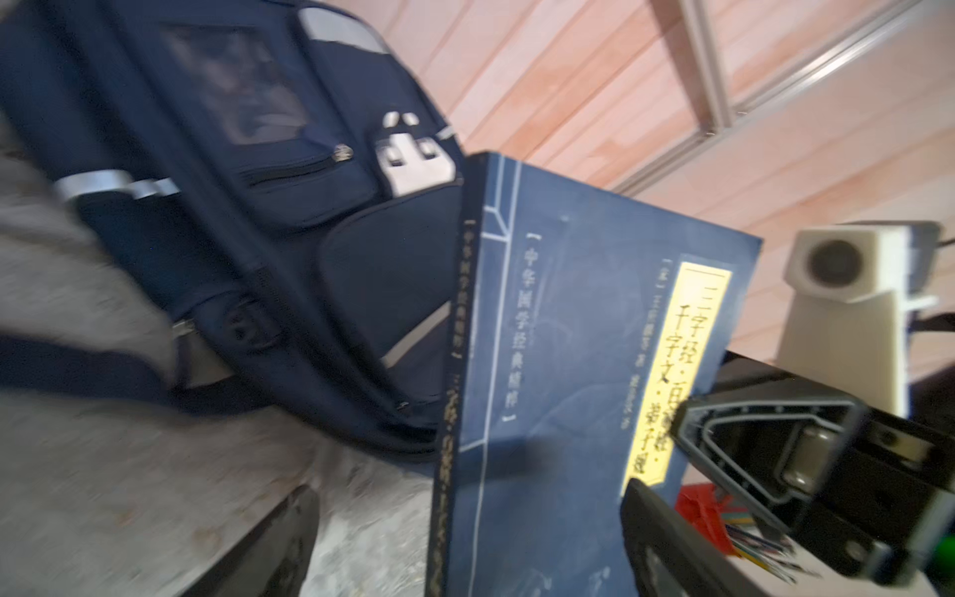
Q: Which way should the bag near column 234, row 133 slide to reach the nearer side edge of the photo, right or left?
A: left
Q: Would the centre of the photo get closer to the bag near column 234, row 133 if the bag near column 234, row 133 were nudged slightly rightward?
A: yes
